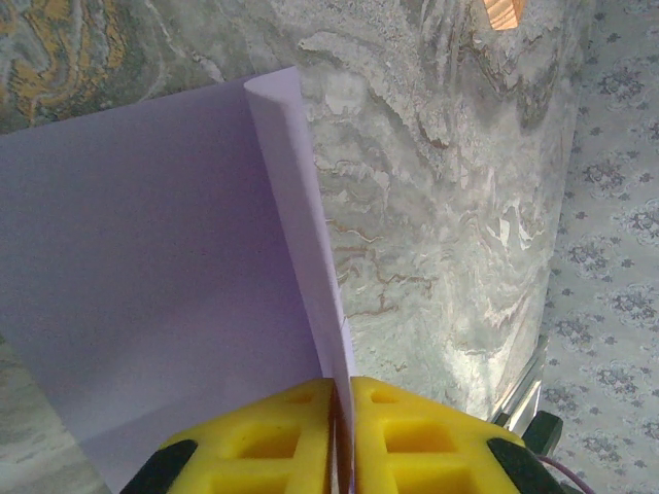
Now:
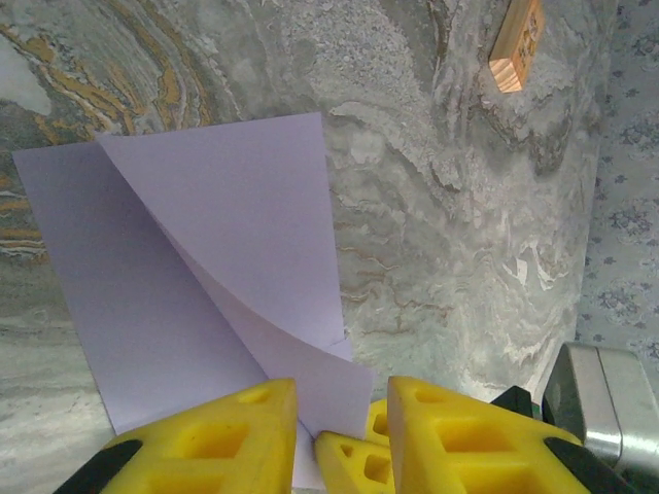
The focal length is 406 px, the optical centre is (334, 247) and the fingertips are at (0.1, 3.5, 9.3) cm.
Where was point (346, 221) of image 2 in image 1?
[322, 188]
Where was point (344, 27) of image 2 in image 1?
out of view
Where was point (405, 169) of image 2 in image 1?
[389, 121]
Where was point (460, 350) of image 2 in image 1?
[444, 321]
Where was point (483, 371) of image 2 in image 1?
[465, 339]
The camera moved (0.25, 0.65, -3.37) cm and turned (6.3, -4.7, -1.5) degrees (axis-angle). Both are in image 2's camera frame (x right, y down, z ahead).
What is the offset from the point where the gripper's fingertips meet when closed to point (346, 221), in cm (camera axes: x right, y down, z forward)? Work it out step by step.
In image 1: (322, 188)
Lens distortion: small
Corrected for the turn = (322, 188) rotated by (-6.3, 4.7, 1.5) degrees = (356, 233)
Disparity in y = 233 - 221 = 12 px
Pixels from centre = 233 - 247 = -14 px
Depth = (focal length * move down - pixels from centre * move ahead) / disparity = (406 * 0.65 - (-14) * (-3.37)) / 12 = (263.9 - 47.18) / 12 = 216.72 / 12 = 18.1 cm
Right of the camera = (x - centre x) * depth / focal length = (346 - 334) * 18.1 / 406 = 0.5 cm
Down from the camera = (y - centre y) * depth / focal length = (221 - 247) * 18.1 / 406 = -1.2 cm
From the fingertips = (right, down, depth) - fingertips = (0.5, -1.2, 18.1) - (0.1, 3.5, 9.3) = (0.4, -4.7, 8.8) cm
Between the fingers? no
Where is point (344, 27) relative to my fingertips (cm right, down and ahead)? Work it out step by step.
In image 1: out of view, so can't triangulate
Estimated depth: about 16.5 cm
Right of the camera: about 0.4 cm
Down from the camera: about -9.1 cm
From the fingertips = (right, down, depth) - fingertips = (0.4, -9.1, 16.5) - (0.1, 3.5, 9.3) = (0.3, -12.6, 7.2) cm
Between the fingers? no
